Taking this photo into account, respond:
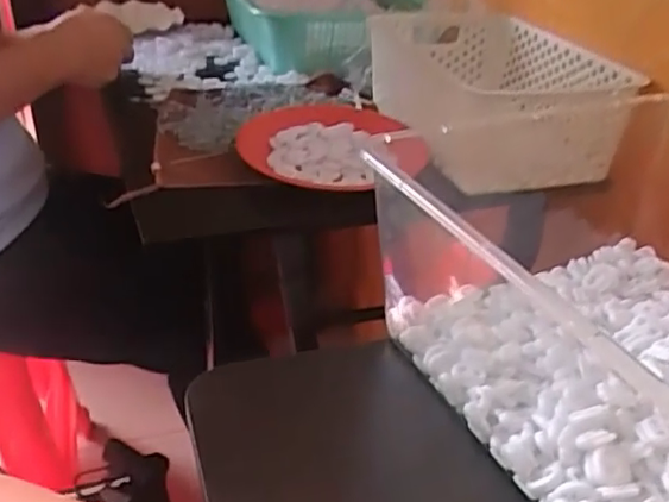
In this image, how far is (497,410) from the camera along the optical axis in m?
0.426

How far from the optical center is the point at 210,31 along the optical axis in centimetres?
116.2

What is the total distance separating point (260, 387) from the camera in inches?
18.56

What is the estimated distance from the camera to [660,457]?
377mm

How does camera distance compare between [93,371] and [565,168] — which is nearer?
[565,168]

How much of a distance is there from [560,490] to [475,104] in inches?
16.87

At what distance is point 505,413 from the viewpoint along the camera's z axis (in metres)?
0.424

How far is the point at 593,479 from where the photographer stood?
1.229ft

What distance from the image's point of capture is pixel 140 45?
1059mm

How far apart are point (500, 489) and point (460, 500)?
0.029m

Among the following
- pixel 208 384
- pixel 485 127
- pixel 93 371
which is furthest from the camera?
pixel 93 371

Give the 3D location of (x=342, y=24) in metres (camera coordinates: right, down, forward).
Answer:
(0.012, -0.303, 0.973)

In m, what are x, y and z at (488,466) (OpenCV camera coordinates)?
(0.097, 0.135, 0.444)

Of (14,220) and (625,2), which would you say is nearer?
(14,220)

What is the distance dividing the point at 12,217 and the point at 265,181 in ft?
1.139

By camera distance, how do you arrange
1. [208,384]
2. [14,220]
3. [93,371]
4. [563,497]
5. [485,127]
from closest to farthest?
[563,497] < [208,384] < [485,127] < [14,220] < [93,371]

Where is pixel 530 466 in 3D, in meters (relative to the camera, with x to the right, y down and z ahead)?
(0.111, 0.122, 0.399)

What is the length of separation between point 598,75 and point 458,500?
520 mm

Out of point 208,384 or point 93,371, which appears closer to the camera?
point 208,384

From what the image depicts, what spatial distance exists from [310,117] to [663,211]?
1.270 feet

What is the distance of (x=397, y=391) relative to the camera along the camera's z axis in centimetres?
46.7

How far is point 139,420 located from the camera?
134.5cm

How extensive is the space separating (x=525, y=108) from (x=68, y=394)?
978 millimetres
